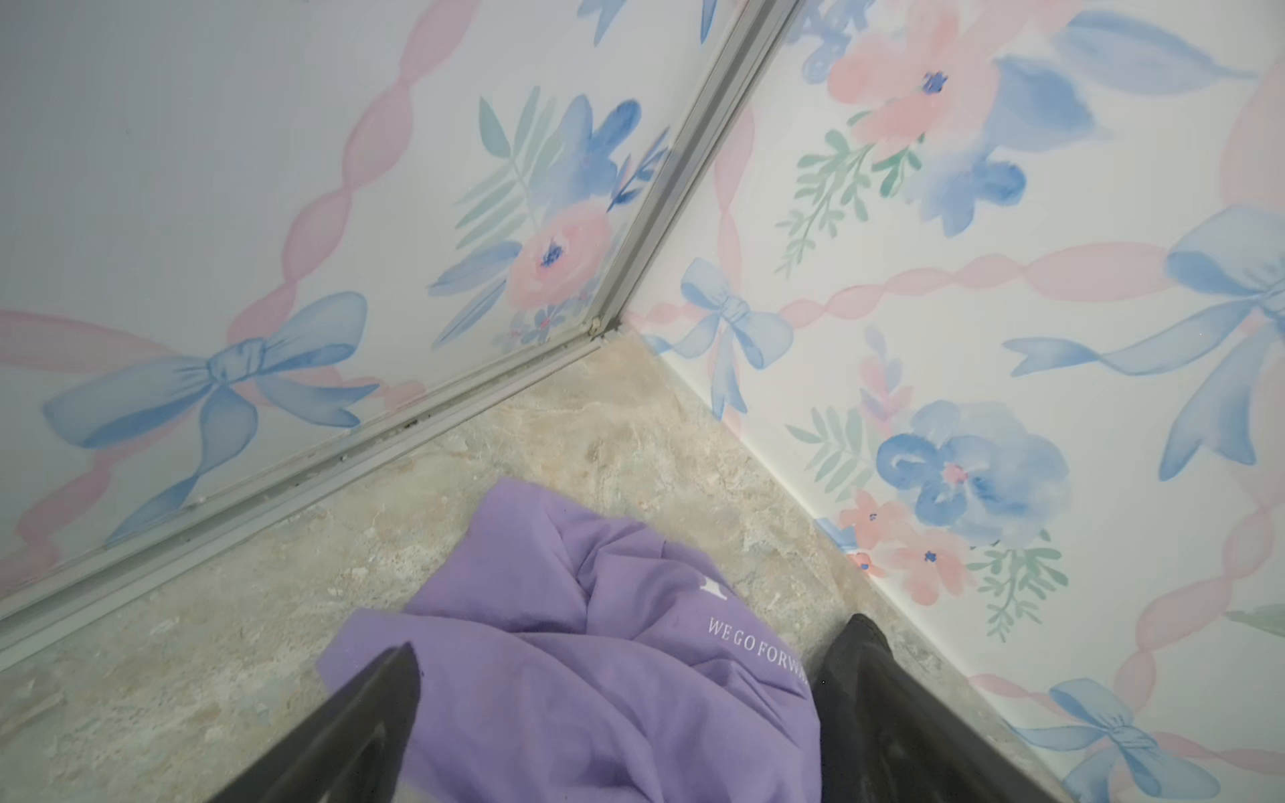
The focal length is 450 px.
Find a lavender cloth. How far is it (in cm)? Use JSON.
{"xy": [613, 684], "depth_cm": 26.4}
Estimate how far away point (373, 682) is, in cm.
8.0
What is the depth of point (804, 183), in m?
0.420
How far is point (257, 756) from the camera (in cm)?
21.9
